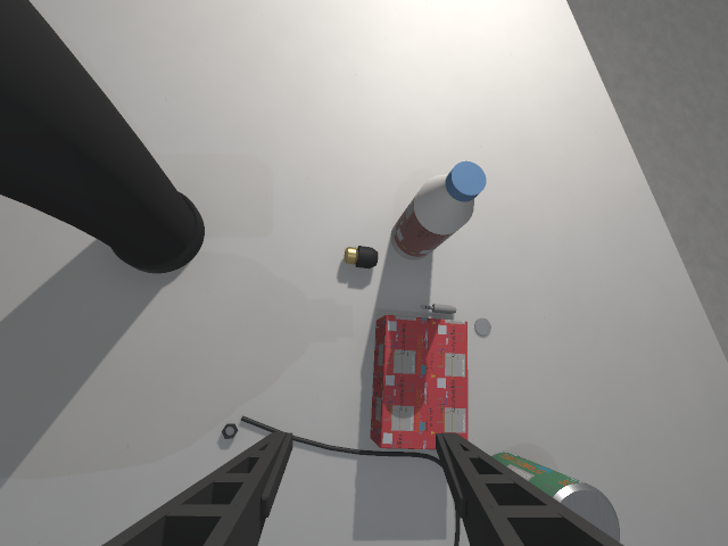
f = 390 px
the plug at x=361, y=256 depth from viewpoint: 42.2 cm
sensor-to-spot at x=696, y=262 distance: 170.0 cm
the box at x=419, y=381 depth estimate: 37.3 cm
the coin at x=482, y=327 camera range: 45.1 cm
the nut at x=226, y=436 camera depth: 37.5 cm
the bottle at x=438, y=211 distance to camera: 34.0 cm
